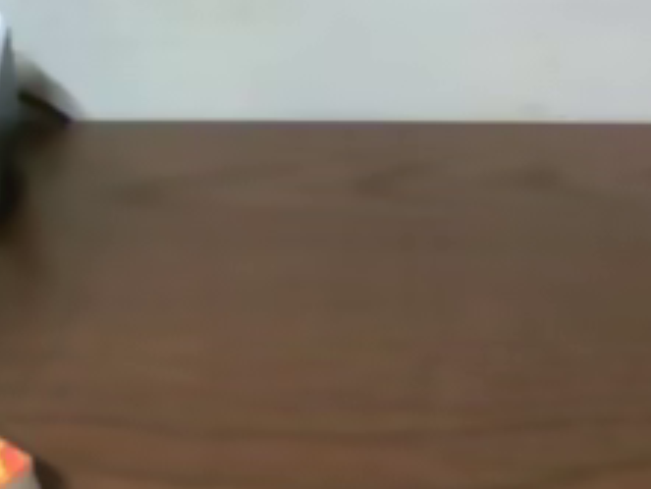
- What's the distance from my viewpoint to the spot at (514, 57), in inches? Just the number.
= 23.5
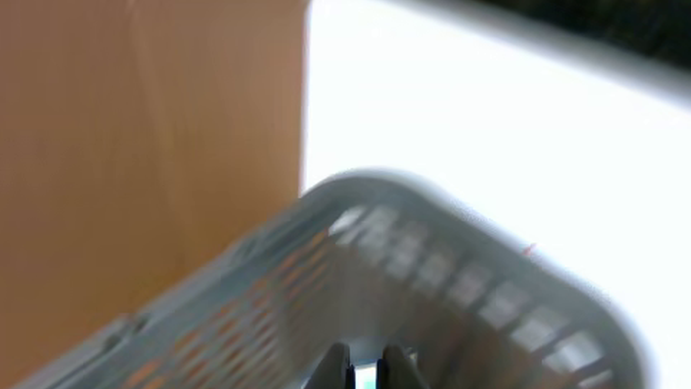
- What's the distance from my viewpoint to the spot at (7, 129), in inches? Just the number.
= 13.5
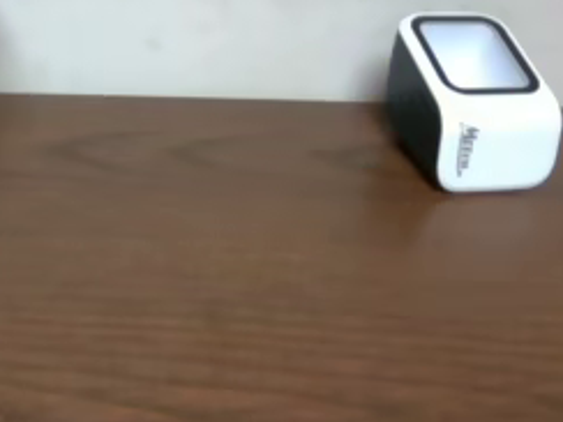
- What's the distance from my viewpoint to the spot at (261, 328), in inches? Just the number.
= 15.0
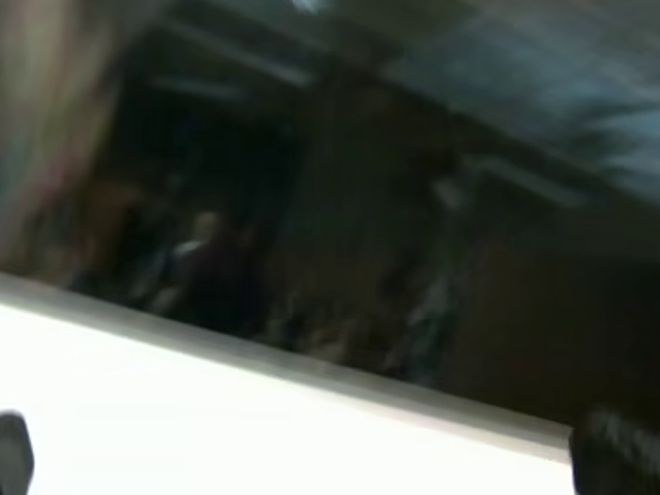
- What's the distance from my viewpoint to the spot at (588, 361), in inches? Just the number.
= 100.1
